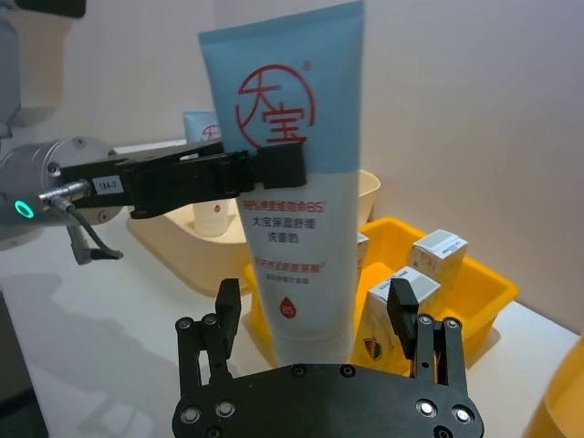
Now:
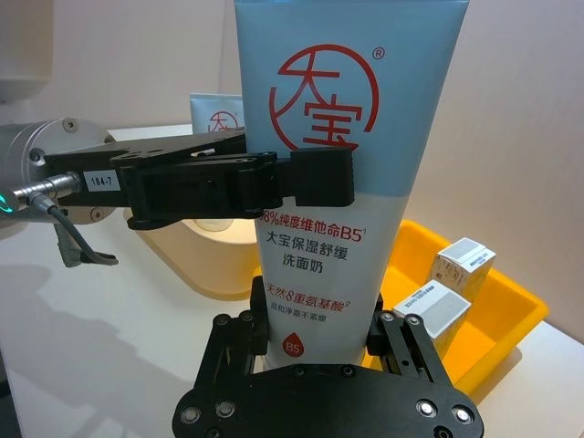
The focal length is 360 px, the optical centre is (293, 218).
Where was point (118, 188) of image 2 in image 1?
[121, 190]
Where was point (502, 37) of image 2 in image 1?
[465, 45]
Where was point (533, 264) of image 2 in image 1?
[508, 252]
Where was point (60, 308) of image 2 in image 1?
[71, 310]
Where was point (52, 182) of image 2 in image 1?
[68, 188]
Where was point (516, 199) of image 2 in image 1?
[489, 192]
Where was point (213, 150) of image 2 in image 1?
[197, 154]
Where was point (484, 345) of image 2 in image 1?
hidden
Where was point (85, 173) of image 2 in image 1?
[94, 180]
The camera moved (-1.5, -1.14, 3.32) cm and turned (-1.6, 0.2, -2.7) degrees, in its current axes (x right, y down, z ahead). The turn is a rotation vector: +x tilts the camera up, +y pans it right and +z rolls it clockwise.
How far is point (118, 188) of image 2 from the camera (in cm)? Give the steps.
In image 1: (121, 190)
Lens distortion: small
Corrected for the turn = (121, 190) rotated by (1.6, -0.2, 2.7) degrees = (121, 172)
Parallax in y = 172 − 188 = -16 px
Pixels from centre = 172 − 218 = -46 px
Depth = (focal length × move down − pixels from centre × move ahead) ÷ parallax = (360 × (-1.14) − (-46) × 3.32) ÷ (-16) = (-410.4 − (-152.72)) ÷ (-16) = -257.68 ÷ (-16) = 16.1 cm
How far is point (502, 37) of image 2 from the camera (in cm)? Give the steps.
In image 1: (465, 45)
Lens distortion: small
Corrected for the turn = (465, 45) rotated by (1.6, -0.2, 2.7) degrees = (474, 41)
Parallax in x = 474 − 502 = -28 px
Pixels from centre = 474 − 293 = 181 px
Depth = (focal length × move right − pixels from centre × move ahead) ÷ parallax = (360 × (-1.5) − 181 × 3.32) ÷ (-28) = (-540 − 600.92) ÷ (-28) = -1140.92 ÷ (-28) = 40.7 cm
